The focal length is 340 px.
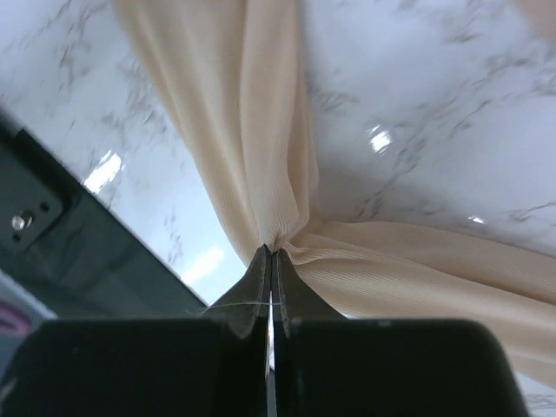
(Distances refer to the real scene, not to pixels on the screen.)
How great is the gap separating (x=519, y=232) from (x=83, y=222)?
0.268m

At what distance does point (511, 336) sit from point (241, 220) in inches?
6.72

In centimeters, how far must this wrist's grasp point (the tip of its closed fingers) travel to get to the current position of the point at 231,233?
5.7

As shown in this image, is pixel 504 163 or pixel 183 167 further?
pixel 183 167

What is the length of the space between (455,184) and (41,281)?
0.296 metres

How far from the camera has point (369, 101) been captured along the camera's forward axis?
0.167m

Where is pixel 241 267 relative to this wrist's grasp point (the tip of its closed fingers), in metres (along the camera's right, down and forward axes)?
(-0.021, 0.018, 0.078)

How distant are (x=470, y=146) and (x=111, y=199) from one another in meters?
0.212

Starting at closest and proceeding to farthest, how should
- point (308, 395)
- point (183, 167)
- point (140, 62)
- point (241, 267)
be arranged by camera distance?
point (308, 395) < point (140, 62) < point (183, 167) < point (241, 267)

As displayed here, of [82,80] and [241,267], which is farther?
[241,267]

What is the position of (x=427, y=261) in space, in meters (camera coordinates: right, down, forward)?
(0.084, 0.029, 0.188)

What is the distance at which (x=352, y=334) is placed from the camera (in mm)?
34

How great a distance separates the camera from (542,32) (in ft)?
0.468

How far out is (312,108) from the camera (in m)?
0.173

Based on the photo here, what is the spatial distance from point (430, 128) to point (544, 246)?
93 millimetres

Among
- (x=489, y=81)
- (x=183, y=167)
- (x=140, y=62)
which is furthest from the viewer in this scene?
(x=183, y=167)

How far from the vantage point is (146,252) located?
233 mm

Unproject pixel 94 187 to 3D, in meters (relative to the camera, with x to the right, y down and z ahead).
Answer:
(-0.118, -0.014, 0.218)

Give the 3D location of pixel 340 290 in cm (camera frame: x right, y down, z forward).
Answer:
(3.6, 4.5, 18.9)

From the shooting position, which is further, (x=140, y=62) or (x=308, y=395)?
(x=140, y=62)

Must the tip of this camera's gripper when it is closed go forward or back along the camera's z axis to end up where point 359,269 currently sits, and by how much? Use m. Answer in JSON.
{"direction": "forward", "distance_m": 0.035}

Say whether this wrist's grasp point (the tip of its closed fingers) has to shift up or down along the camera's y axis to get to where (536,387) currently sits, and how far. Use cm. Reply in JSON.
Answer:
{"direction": "down", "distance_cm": 10.0}

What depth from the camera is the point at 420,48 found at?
153mm

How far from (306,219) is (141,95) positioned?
11.3 centimetres

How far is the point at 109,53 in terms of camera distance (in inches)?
7.00

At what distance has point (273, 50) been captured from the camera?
15.8cm

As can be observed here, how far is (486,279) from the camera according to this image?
0.186 m
